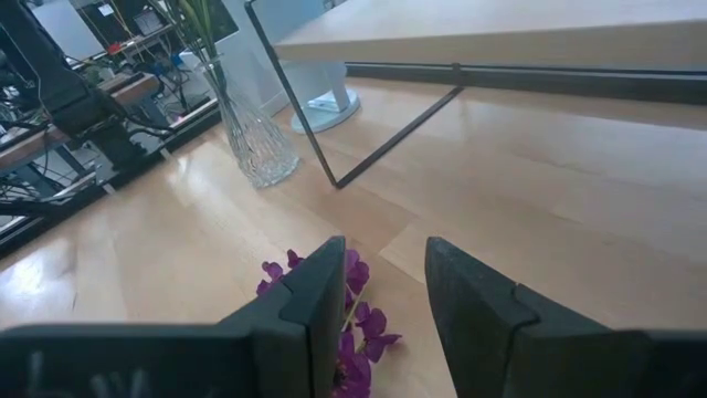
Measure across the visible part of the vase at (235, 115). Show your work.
Real span ≈ 15.0 cm
Edges: (197, 65), (282, 178)
Apparent span = √((282 − 197)² + (178 − 65)²) = 141 px
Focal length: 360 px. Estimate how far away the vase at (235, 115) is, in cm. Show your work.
Distance = focal length × real span / apparent span = 360 × 15.0 / 141 = 38.3 cm
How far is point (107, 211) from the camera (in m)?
0.55
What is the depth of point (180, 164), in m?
0.60
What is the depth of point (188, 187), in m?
0.51
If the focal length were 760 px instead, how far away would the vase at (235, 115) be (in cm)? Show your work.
Distance = focal length × real span / apparent span = 760 × 15.0 / 141 = 80.9 cm
